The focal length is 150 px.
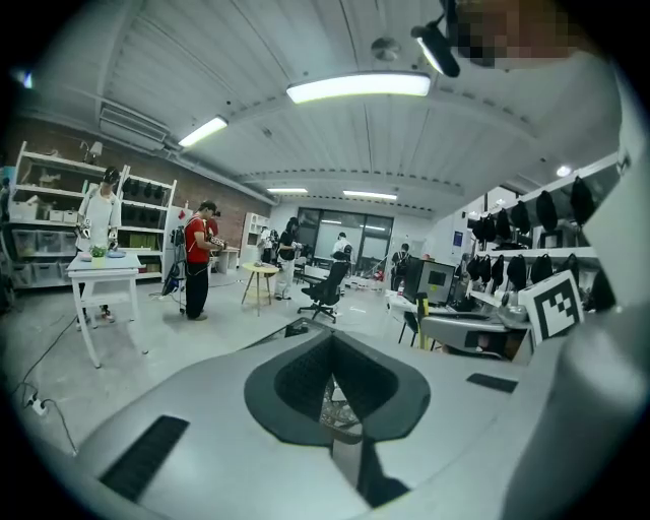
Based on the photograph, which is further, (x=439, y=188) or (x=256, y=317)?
(x=439, y=188)

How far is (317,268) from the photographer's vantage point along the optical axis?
4.937 metres

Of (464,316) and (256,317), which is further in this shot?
(256,317)

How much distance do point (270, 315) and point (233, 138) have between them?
10.310 feet

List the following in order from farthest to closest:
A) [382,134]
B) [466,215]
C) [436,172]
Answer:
[466,215] → [436,172] → [382,134]

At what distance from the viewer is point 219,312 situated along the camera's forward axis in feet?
6.194

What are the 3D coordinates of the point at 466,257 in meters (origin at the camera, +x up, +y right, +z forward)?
(0.030, 4.279, 3.794)

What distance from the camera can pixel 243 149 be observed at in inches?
96.89

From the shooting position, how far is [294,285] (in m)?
3.905

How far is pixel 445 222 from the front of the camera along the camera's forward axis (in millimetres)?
4017

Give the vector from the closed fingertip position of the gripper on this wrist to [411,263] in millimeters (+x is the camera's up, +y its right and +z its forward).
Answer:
(-8, 990, 1587)

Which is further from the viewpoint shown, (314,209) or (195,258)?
(314,209)

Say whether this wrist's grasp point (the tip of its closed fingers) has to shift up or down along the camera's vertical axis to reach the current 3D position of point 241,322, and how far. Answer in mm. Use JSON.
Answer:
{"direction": "down", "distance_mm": 810}

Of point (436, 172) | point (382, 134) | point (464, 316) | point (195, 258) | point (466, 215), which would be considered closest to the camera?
point (464, 316)

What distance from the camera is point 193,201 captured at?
9.201ft

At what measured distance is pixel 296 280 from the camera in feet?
14.446

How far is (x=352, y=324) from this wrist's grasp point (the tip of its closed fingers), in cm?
251.8

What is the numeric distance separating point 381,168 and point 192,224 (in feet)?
10.282

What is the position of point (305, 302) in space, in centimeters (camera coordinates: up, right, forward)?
(-87.6, -45.7, 298.1)

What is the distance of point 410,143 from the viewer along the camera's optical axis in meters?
1.751

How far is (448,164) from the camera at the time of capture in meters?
1.876

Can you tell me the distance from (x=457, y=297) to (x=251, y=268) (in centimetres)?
502.5

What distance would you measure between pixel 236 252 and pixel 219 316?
2.695 meters

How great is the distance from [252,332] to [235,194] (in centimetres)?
402.3

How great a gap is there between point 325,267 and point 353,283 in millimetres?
1057

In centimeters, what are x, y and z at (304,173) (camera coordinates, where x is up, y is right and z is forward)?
(196.9, -55.0, 324.7)

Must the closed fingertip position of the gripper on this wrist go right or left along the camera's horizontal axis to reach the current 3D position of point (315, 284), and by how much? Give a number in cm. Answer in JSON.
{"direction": "left", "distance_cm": 20.3}
